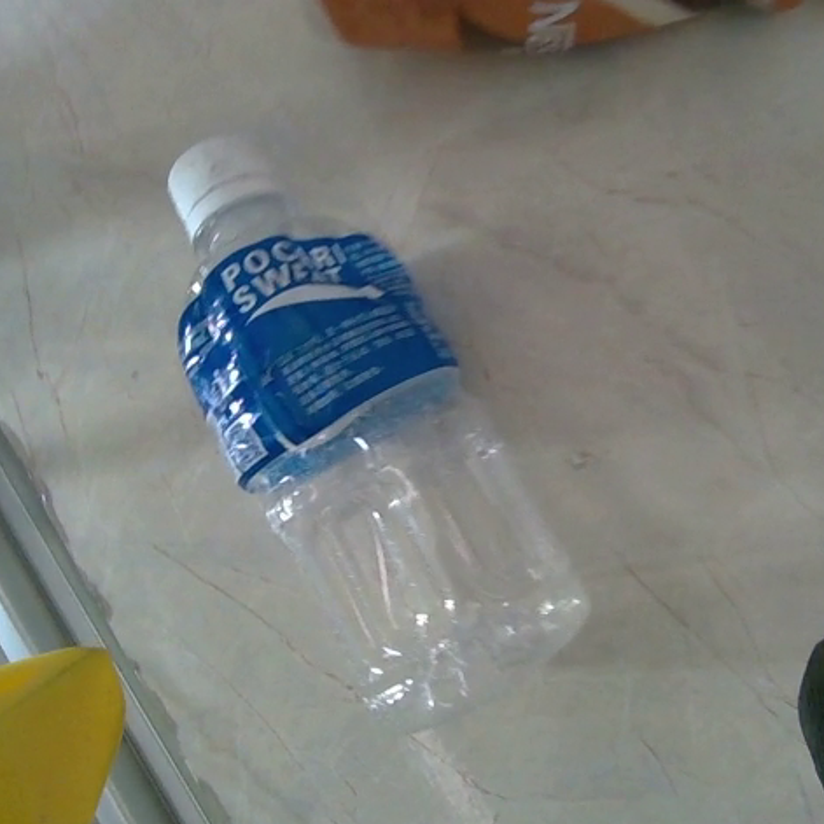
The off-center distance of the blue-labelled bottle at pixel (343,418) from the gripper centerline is 27mm to the left.
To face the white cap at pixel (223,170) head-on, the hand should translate 63mm to the left and 52mm up.
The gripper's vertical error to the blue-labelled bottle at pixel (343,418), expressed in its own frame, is 3mm up.
